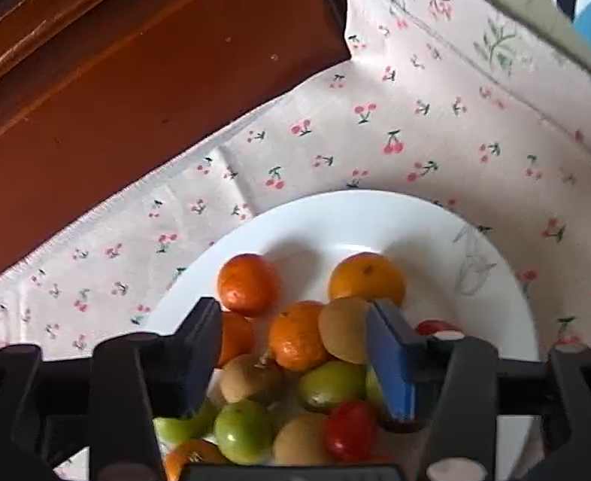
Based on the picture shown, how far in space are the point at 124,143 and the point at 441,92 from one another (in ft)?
0.698

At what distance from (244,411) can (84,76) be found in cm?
22.8

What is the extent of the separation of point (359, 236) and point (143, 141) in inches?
6.92

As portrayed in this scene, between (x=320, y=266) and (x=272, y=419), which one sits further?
(x=320, y=266)

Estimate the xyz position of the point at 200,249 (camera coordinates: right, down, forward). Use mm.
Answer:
(-58, 6, 341)

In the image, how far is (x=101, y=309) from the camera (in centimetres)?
34.5

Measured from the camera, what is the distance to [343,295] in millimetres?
245

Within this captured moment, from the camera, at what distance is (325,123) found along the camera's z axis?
0.357 meters

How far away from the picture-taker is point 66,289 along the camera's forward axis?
1.213 feet

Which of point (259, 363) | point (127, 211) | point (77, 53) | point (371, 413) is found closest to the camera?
point (371, 413)

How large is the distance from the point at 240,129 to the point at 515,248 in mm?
210

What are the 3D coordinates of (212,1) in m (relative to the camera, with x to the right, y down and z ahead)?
(-0.052, -0.148, 0.323)

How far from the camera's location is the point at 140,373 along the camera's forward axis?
8.4 cm

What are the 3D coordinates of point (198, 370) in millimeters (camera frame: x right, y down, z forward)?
(-18, 25, 102)

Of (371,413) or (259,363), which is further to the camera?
(259,363)

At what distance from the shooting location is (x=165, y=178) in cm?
38.7

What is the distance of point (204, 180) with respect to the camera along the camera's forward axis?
37.3 cm

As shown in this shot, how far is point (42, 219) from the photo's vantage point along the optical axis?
38.3 centimetres

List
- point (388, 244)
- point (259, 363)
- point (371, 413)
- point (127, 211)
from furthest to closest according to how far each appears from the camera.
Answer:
point (127, 211) → point (388, 244) → point (259, 363) → point (371, 413)

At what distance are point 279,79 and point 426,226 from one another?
0.562 feet

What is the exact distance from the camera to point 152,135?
37.2 cm

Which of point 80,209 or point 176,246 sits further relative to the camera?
point 80,209

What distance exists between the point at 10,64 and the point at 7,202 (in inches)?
4.54
